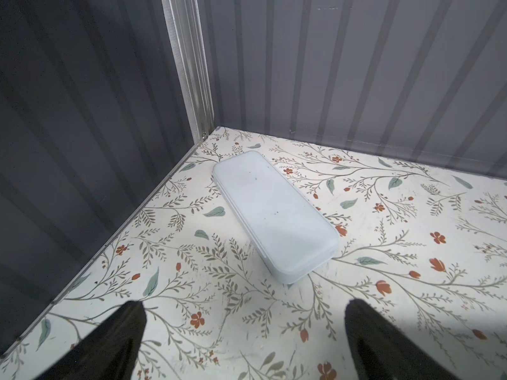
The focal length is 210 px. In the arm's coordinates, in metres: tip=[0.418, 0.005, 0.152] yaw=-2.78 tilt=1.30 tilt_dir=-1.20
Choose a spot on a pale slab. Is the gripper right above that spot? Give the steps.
Pale slab: at (273, 213)
Spot straight below the gripper: (251, 375)
Offset right in the image ≈ 0.035 m
Offset up in the image ≈ 0.145 m
Image right, in the arm's axes = (cos(yaw), sin(yaw)) = (cos(-2.78), sin(-2.78)) = (-0.935, -0.354)
Image up, in the arm's axes = (-sin(yaw), cos(yaw)) = (0.354, -0.935)
Move = offset right × image right + offset up × image up = 0.035 × (-0.935, -0.354) + 0.145 × (0.354, -0.935) = (0.019, -0.148) m
Goal = tip + move = (0.418, 0.005) + (0.019, -0.148) = (0.437, -0.143) m
Distance to move = √(0.019² + (-0.148)²) = 0.149 m
Lined up (within 0.02 m)? 0.149 ≥ 0.02, so no
